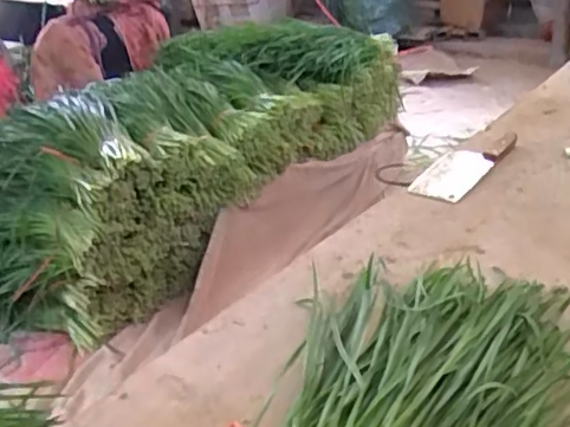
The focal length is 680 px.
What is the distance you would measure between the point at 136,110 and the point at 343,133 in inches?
21.25

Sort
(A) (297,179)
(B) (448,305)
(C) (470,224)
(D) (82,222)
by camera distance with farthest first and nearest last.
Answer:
(A) (297,179), (D) (82,222), (C) (470,224), (B) (448,305)

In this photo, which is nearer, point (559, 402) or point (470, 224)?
point (559, 402)

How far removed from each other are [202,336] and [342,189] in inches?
43.20

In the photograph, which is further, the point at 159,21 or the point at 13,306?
the point at 159,21

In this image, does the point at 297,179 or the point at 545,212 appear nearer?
the point at 545,212

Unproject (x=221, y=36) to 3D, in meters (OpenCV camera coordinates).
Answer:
(-0.182, -0.517, 2.000)

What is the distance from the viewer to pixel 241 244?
160.9 cm

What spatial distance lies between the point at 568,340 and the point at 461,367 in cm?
15.1

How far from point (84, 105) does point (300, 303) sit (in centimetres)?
89.1

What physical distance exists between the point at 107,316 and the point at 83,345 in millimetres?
72

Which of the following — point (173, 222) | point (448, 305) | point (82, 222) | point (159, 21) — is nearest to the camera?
point (448, 305)

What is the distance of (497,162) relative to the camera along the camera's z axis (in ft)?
3.72

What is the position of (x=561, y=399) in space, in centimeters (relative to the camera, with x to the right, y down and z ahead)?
(26.2, 17.6, 62.9)

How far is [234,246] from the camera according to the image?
158.6 cm

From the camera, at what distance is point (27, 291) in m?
1.40

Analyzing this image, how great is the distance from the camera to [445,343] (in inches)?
26.05

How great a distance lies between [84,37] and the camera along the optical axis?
2.06 meters

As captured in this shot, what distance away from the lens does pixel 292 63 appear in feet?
5.63

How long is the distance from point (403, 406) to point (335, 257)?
13.27 inches

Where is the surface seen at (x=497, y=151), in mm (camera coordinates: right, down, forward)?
(370, -107, 1159)

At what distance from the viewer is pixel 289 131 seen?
1614mm

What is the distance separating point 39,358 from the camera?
138.1 cm
